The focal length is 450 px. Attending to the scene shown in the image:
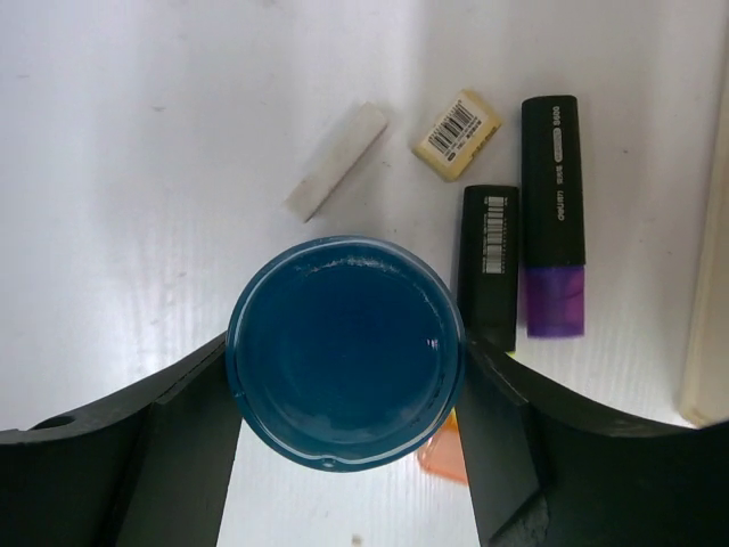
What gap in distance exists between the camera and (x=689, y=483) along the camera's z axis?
0.043 metres

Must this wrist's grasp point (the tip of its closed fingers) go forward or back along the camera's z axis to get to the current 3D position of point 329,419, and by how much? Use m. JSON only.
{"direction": "back", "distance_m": 0.029}

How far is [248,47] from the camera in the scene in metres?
0.189

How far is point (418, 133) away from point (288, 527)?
0.195m

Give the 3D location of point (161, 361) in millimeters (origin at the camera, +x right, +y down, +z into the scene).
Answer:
(-93, 39, 203)

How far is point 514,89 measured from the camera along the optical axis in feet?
0.647

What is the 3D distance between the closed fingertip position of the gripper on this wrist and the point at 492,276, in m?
0.077

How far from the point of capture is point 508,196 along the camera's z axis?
0.193 m

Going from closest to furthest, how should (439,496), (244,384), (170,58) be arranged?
(244,384), (170,58), (439,496)

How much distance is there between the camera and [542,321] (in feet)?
0.646

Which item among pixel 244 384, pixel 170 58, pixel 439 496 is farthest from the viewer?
pixel 439 496

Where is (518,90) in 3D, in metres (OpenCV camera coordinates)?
(0.067, -0.082, 0.197)

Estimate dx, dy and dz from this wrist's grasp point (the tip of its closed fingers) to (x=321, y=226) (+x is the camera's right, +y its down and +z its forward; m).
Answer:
(-0.015, -0.042, 0.051)

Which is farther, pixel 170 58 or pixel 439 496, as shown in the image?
pixel 439 496

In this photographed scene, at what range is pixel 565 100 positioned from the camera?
0.189 metres

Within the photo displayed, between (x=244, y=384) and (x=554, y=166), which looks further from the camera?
(x=554, y=166)

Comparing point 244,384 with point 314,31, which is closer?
point 244,384

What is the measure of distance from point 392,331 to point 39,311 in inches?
6.70

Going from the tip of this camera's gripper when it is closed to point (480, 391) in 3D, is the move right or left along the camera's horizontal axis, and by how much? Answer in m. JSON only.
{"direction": "right", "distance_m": 0.032}

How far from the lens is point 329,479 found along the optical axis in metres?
0.215

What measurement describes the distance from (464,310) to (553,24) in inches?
5.15

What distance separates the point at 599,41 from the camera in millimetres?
197

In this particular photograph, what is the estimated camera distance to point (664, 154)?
20.4 cm

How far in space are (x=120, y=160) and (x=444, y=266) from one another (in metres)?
0.149

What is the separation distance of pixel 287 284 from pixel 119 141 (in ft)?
0.414

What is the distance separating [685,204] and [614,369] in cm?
8.4

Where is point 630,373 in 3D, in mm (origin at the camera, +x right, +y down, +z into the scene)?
(128, 47, 217)
